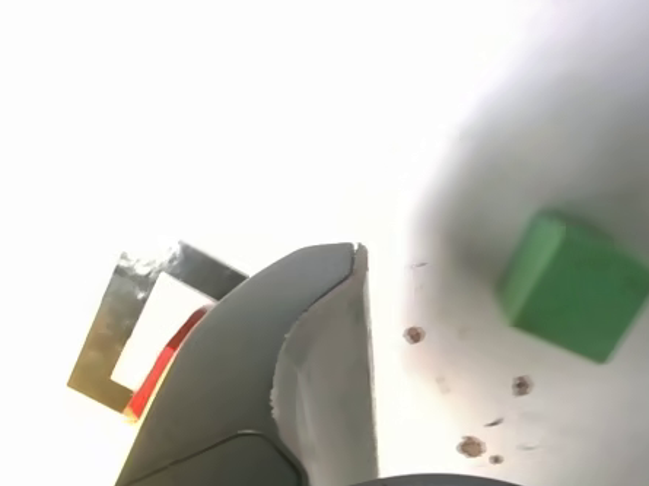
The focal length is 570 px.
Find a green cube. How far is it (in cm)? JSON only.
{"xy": [579, 283], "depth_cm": 19.6}
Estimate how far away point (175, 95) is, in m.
0.22
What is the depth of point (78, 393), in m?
0.27
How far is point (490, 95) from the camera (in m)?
0.21
